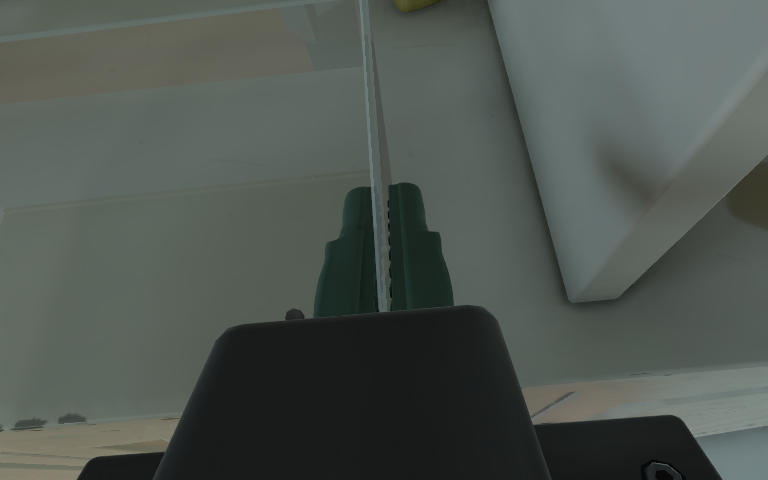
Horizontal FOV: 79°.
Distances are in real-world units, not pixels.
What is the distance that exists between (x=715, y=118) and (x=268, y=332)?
0.431ft

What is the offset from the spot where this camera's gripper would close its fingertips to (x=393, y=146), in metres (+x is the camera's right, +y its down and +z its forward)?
(0.006, -0.050, 0.140)

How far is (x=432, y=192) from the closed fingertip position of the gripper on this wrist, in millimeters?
126

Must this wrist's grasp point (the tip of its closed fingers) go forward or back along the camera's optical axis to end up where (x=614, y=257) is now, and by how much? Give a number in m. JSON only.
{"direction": "forward", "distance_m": 0.029}

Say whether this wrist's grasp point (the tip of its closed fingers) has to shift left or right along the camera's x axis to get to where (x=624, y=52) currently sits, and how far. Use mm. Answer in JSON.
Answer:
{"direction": "right", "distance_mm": 85}

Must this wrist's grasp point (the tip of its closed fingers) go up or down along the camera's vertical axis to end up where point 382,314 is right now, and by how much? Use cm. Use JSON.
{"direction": "down", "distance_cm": 2.0}

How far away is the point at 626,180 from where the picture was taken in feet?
0.566

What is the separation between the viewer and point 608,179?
7.37 inches

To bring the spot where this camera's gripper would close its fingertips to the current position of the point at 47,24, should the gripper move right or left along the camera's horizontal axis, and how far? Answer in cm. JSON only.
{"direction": "left", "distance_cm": 29.0}

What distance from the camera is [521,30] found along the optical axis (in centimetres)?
28.3

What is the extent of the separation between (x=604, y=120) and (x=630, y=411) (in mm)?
342

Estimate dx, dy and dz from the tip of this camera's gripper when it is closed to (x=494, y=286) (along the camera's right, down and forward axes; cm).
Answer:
(6.1, 3.8, 8.9)

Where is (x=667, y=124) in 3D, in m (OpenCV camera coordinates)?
(0.088, -0.036, 0.144)

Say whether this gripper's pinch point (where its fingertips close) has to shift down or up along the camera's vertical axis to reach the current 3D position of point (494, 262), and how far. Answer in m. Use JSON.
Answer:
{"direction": "down", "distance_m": 0.025}

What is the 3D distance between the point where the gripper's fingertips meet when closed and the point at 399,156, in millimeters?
143

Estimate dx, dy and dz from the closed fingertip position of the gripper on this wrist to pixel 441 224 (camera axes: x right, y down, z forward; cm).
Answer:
(3.4, 0.3, 11.0)

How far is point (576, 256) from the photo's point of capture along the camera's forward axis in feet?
0.755

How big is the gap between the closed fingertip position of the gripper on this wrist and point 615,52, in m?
0.103

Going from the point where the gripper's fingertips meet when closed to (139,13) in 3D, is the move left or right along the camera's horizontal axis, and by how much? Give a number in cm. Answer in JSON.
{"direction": "left", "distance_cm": 20.9}

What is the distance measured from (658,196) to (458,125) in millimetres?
174
